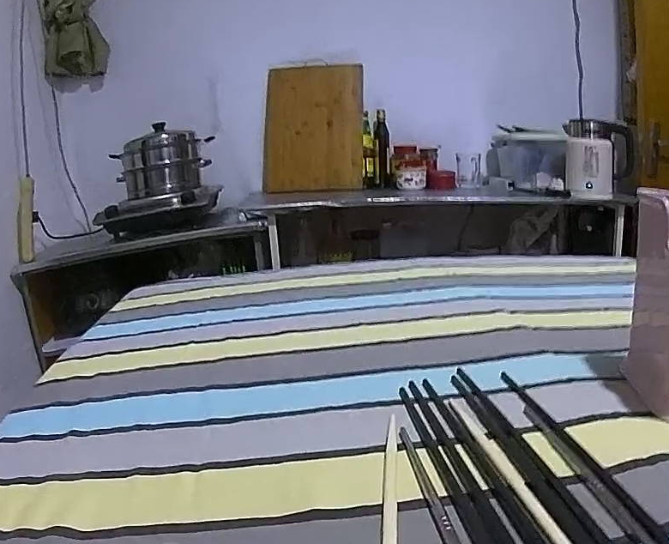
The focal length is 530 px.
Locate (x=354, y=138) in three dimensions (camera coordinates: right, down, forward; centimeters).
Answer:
(5.7, -44.5, 171.2)

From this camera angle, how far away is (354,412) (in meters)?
0.332

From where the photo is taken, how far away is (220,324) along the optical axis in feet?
1.731

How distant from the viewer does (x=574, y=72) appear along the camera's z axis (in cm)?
175.3

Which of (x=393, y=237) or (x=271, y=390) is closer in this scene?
(x=271, y=390)

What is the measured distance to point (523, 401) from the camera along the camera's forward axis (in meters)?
0.326

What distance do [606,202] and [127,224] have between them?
4.381 ft

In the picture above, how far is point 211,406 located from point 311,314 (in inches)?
7.80

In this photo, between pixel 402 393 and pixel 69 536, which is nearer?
pixel 69 536

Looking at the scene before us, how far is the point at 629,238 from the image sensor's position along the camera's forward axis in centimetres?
156.3

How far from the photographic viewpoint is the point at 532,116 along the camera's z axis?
5.860 ft

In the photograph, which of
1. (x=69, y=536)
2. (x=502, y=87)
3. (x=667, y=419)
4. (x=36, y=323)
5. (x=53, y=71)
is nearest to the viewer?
(x=69, y=536)

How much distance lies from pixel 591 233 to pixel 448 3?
97.0 cm

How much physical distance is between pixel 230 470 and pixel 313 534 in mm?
75

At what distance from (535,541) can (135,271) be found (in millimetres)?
1483

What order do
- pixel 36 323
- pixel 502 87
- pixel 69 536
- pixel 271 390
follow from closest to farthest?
pixel 69 536, pixel 271 390, pixel 36 323, pixel 502 87

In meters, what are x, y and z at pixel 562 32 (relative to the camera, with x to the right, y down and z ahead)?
(0.796, -0.954, 1.715)

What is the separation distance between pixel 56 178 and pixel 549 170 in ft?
5.252

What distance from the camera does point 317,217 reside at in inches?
65.88

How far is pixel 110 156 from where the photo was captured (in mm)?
1653

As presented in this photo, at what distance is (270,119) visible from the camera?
1.739 m

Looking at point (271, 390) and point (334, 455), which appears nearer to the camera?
point (334, 455)

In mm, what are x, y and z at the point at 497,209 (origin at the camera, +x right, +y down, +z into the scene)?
(555, -232, 1771)
